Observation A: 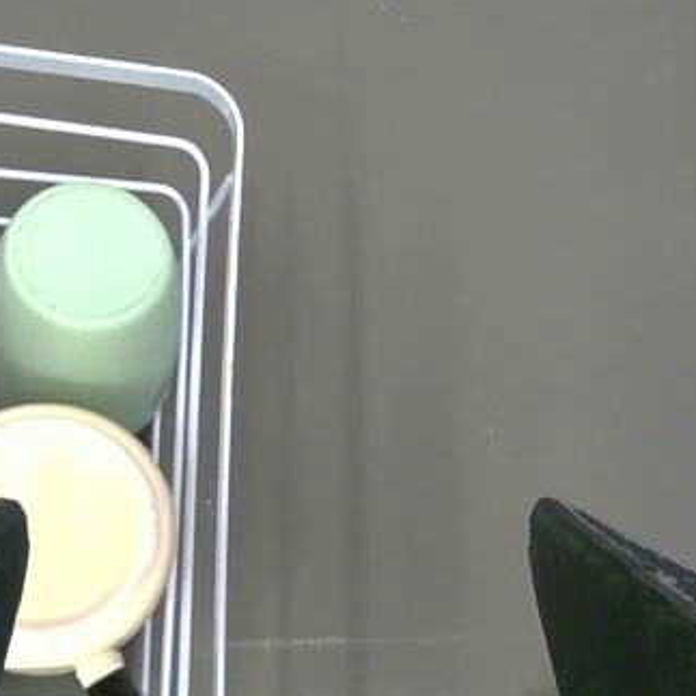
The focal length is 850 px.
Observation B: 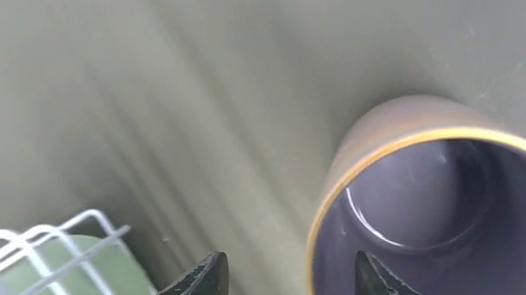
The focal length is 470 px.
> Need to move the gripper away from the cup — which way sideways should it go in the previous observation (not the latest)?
right
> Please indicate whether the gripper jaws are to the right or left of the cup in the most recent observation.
left
